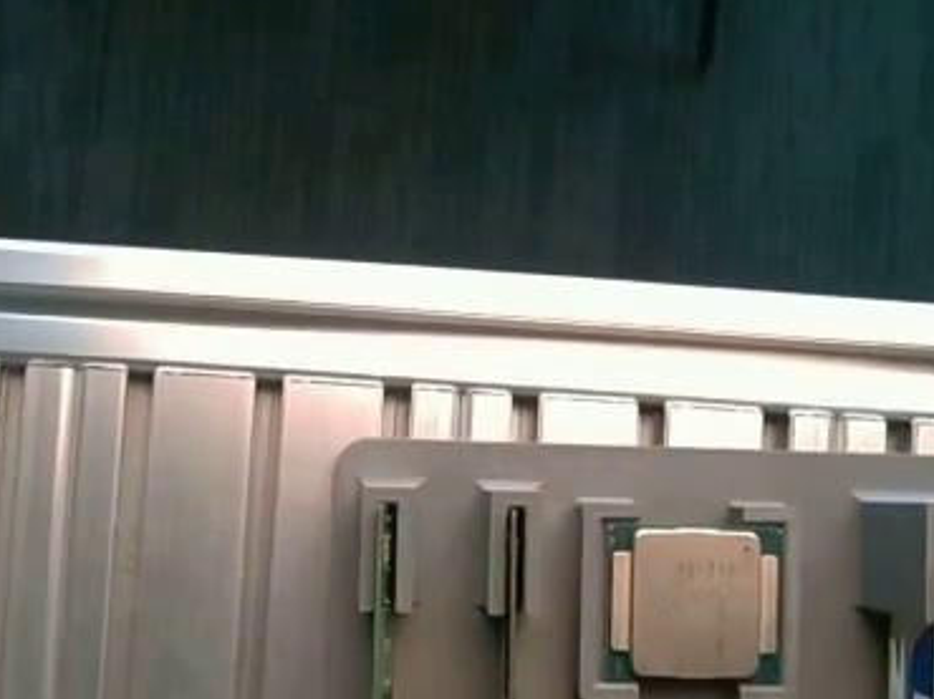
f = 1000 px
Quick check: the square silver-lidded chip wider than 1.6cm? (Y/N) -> Y.
